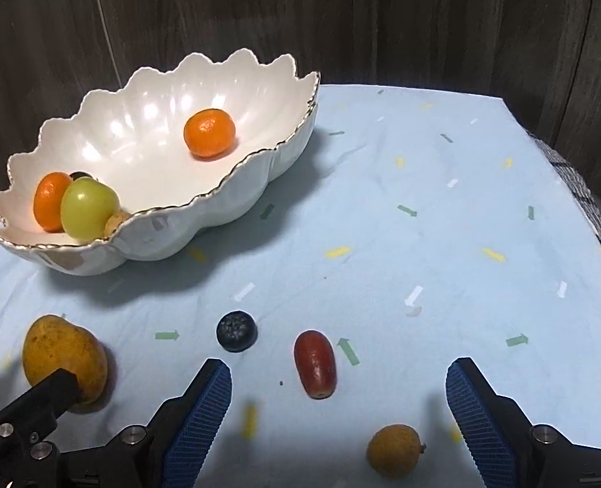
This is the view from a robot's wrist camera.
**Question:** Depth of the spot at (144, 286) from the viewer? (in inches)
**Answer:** 8.4 in.

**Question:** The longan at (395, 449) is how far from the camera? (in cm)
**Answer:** 11.6 cm.

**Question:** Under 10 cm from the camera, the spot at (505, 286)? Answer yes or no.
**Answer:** No.

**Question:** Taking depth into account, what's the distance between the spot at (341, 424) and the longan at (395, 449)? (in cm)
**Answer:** 3.2 cm.

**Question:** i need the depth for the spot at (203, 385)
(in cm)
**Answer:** 9.7 cm.

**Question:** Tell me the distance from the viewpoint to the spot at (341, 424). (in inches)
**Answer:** 5.6 in.

